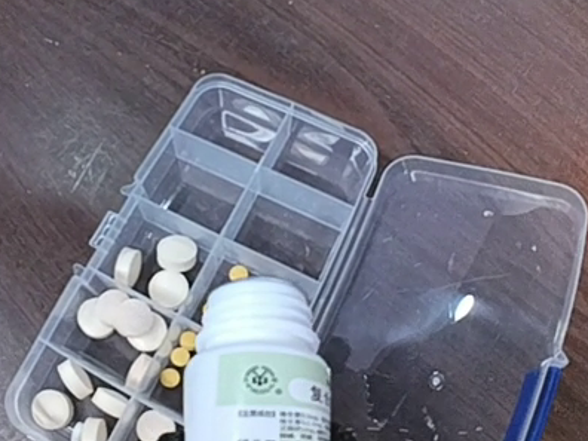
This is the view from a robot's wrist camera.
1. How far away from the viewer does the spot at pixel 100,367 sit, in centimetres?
The spot at pixel 100,367 sits about 13.6 cm away.
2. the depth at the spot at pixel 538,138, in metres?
0.188 m from the camera.
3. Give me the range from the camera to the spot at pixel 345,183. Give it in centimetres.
15.9 cm or so.
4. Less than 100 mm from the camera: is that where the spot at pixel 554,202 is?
No.
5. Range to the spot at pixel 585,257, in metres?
Approximately 0.171 m.
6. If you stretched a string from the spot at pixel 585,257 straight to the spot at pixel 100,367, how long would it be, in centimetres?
My estimate is 17.3 cm.
